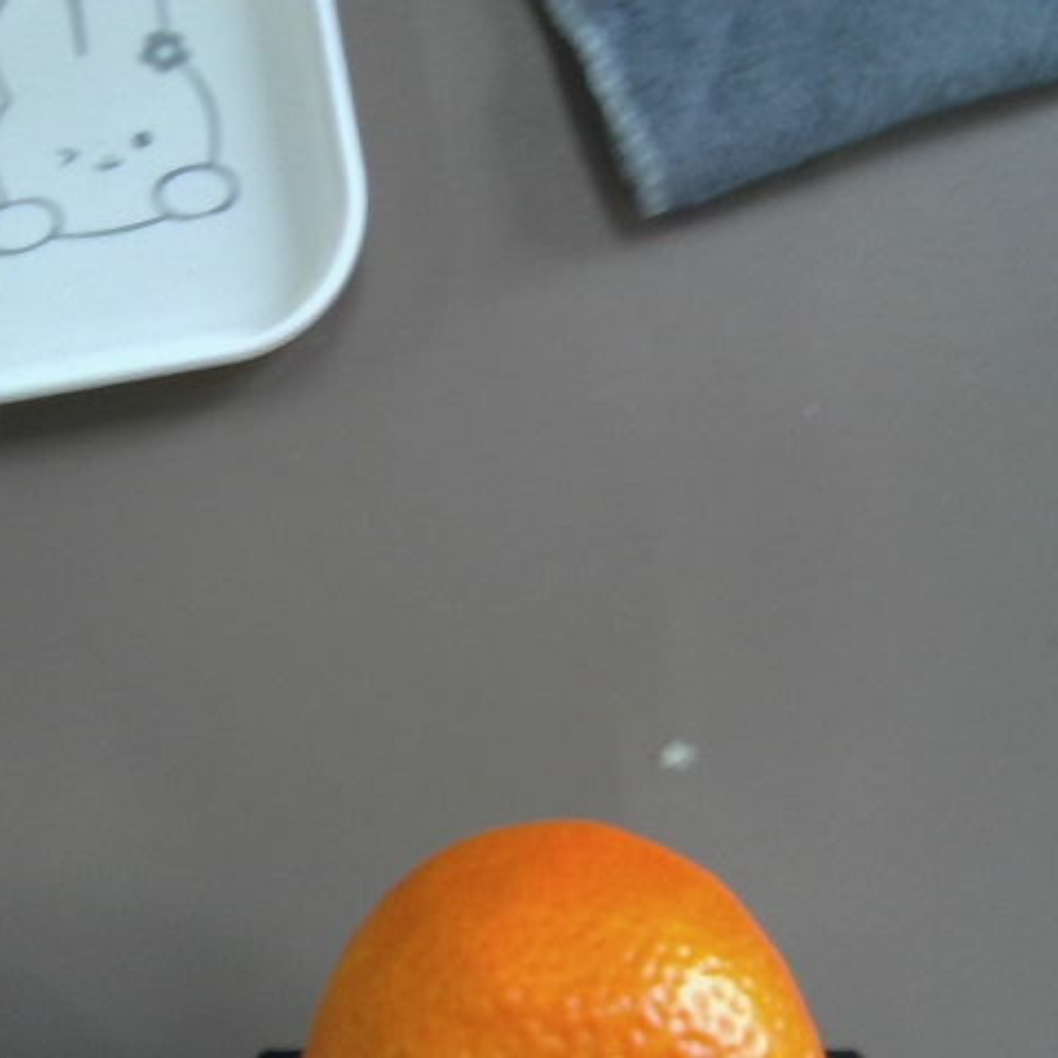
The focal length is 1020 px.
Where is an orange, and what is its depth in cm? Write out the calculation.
Location: (549, 937)
Opposite edges: (351, 938), (768, 938)
Apparent size = 768 - 351 = 417 px
Real size ~ 5.5 cm
Depth = focal length * real size / apparent size = 1020 * 5.5 / 417 = 13.5 cm
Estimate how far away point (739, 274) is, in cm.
21.8
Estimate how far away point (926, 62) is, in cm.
20.6
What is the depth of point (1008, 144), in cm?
21.5
